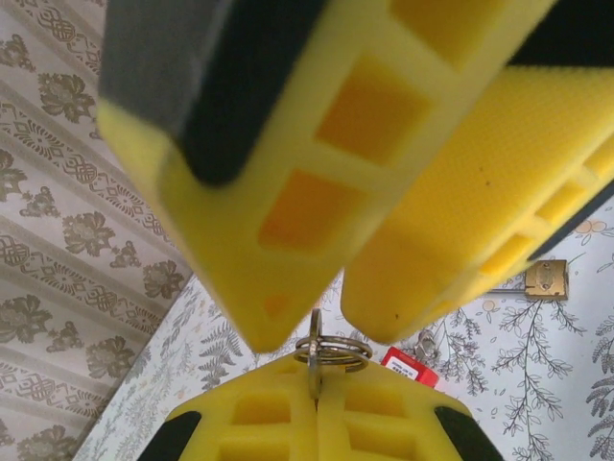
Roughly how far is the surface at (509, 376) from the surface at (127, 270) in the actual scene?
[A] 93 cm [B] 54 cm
[B]

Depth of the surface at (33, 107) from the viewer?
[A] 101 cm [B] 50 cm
[B]

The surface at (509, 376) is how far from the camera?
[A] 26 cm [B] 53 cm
[A]

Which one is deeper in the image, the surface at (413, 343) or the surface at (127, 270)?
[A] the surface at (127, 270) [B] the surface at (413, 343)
[A]

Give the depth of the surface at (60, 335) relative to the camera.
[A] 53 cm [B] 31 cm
[A]

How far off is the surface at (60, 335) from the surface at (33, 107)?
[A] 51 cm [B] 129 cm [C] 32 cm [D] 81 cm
[C]

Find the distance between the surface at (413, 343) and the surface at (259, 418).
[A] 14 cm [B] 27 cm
[B]

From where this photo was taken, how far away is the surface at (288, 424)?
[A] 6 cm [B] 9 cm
[A]

